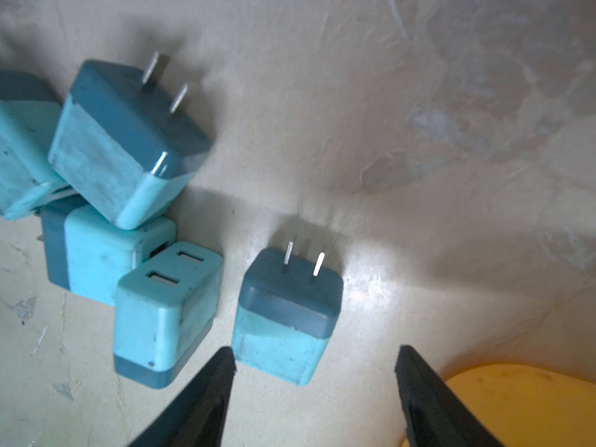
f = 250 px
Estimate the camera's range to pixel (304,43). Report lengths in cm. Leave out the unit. 9.3
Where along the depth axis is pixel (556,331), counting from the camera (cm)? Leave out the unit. 10.5
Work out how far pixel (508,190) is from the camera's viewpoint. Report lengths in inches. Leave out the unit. 3.6
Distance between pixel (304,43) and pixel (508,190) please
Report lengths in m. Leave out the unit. 0.094
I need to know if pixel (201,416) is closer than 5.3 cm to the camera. No.
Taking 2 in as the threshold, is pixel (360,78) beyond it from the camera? Yes.
